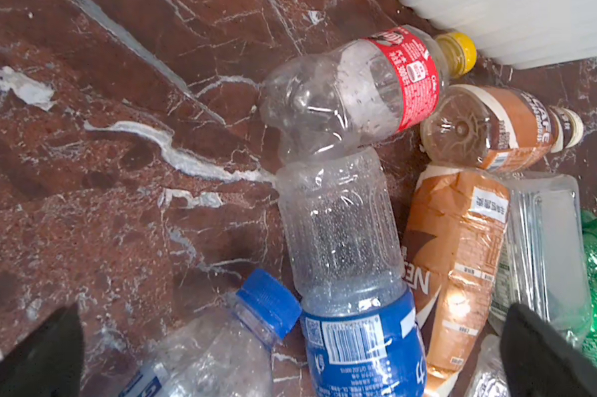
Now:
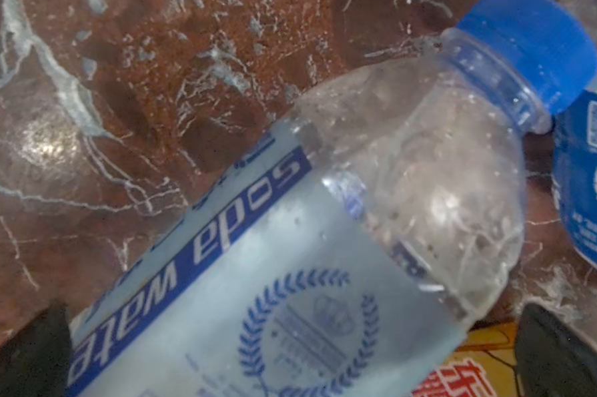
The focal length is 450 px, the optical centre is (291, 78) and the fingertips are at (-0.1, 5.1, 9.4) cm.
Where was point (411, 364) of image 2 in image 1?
out of view
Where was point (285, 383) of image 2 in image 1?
out of view
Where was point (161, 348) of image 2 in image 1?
out of view
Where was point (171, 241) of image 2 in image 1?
out of view
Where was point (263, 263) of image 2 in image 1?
out of view
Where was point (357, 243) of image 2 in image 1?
out of view
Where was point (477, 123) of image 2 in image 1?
[242, 346]
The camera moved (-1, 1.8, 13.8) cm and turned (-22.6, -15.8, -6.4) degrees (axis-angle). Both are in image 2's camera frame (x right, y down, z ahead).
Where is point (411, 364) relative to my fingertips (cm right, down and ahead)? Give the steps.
In image 1: out of view, so can't triangulate
Estimated depth ≈ 9.8 cm
Right of the camera ≈ 2.6 cm
Down from the camera ≈ 5.8 cm
From the fingertips = (right, down, depth) - fingertips = (2.6, 5.8, 9.8) - (-0.1, 5.1, 9.4) = (2.7, 0.7, 0.4) cm
Would the fingertips close on that exact spot? maybe
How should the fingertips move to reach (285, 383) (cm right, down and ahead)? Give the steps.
In image 1: out of view, so can't triangulate
Estimated depth ≈ 9.0 cm
Right of the camera ≈ -0.1 cm
Down from the camera ≈ 5.7 cm
From the fingertips = (right, down, depth) - fingertips = (-0.1, 5.7, 9.0) - (-0.1, 5.1, 9.4) = (0.0, 0.6, -0.4) cm
Would the fingertips close on that exact spot? yes
